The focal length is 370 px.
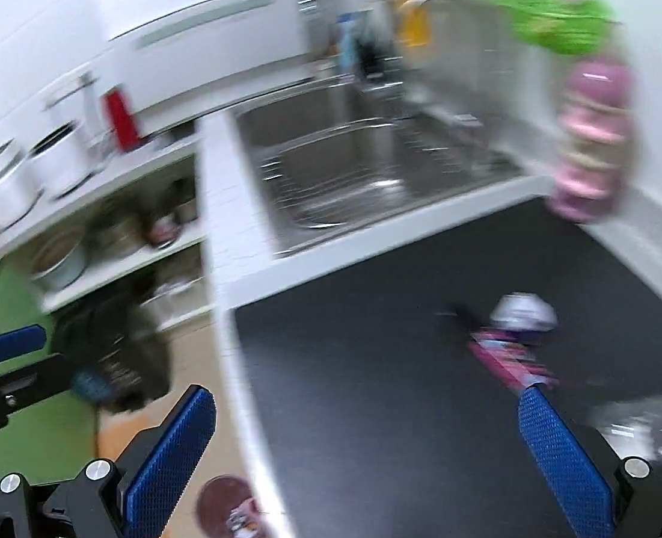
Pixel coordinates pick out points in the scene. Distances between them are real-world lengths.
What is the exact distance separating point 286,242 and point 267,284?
0.231 ft

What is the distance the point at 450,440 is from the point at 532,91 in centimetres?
54.1

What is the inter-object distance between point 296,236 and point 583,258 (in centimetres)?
36.3

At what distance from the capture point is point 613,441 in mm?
208

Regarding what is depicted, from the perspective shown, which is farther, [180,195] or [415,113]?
[180,195]

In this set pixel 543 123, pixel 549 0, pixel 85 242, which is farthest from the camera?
pixel 85 242

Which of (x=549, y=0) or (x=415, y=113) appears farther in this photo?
(x=415, y=113)

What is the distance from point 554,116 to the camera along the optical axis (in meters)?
0.465

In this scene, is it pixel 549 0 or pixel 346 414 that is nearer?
pixel 346 414

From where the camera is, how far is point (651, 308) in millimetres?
291

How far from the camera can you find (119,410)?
1.281 m

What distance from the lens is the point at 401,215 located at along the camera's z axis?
0.476 metres

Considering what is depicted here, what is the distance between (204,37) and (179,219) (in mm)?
709

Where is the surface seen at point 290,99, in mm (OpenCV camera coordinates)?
(-129, -500, 1010)

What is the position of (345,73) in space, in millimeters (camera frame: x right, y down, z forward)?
(33, -618, 1053)

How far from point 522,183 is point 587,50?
23.3 centimetres

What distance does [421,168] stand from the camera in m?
0.658

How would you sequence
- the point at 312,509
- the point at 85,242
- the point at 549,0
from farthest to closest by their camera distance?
the point at 85,242
the point at 549,0
the point at 312,509

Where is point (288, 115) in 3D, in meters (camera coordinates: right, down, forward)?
(-0.134, -0.455, 1.031)

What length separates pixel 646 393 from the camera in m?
0.231

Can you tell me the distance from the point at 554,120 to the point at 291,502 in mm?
607

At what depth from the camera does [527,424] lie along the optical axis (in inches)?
3.75

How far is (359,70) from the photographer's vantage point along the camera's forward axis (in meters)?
0.916
